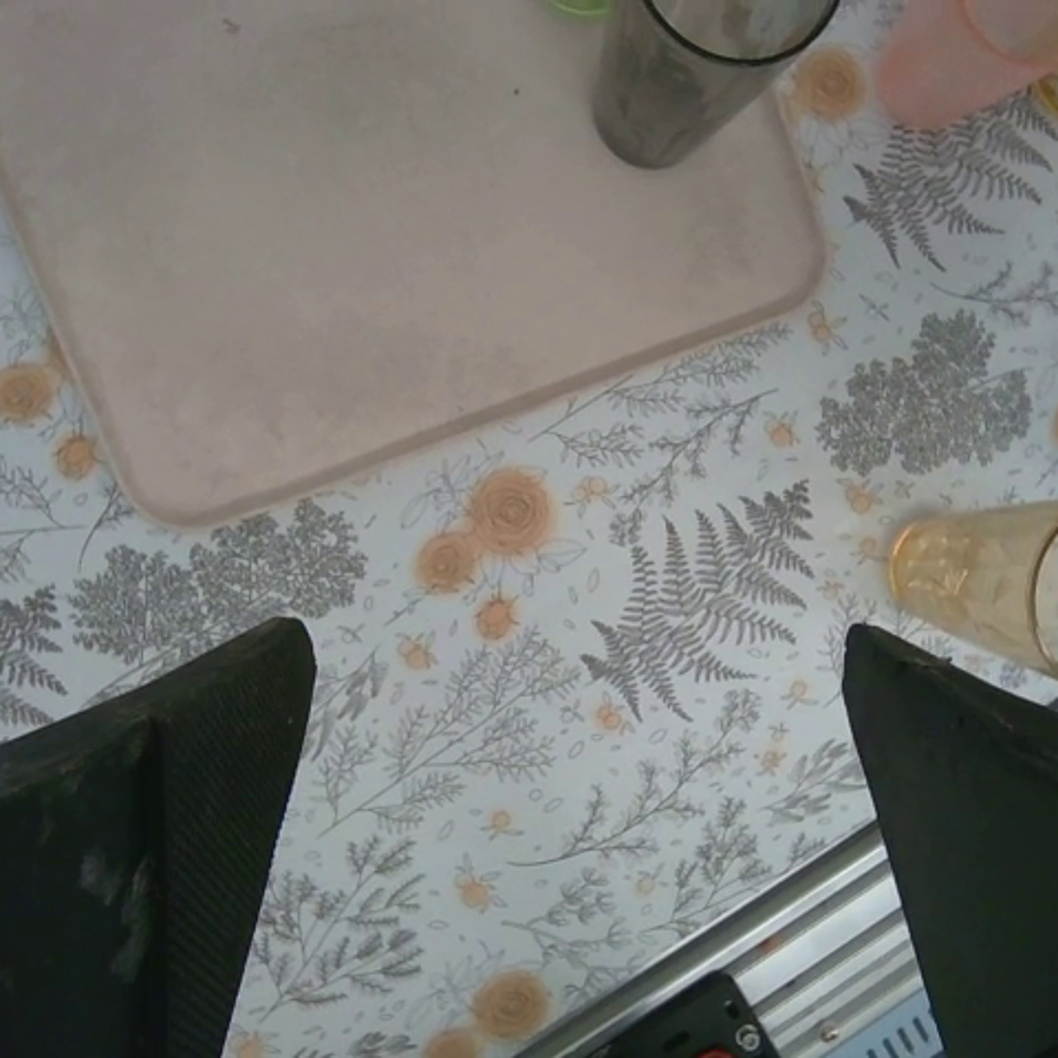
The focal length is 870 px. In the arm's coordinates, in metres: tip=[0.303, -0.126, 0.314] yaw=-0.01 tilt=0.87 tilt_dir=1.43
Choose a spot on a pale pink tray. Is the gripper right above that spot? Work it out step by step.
Pale pink tray: pixel (333, 232)
Spot straight below the gripper: (495, 561)
Gap right in the image ≈ -0.081 m
Gap up in the image ≈ 0.165 m
Image right, in the arm's axes = (cos(yaw), sin(yaw)) = (cos(-0.01), sin(-0.01)) = (1.000, -0.010)
Image up, in the arm's axes = (-sin(yaw), cos(yaw)) = (0.010, 1.000)
Move = gap right × image right + gap up × image up = -0.081 × (1.000, -0.010) + 0.165 × (0.010, 1.000) = (-0.079, 0.166) m
Target = tip + move = (0.303, -0.126) + (-0.079, 0.166) = (0.224, 0.040) m
Length of the move = √((-0.079)² + 0.166²) = 0.184 m
Lined up (within 0.02 m)? 0.184 ≥ 0.02, so no
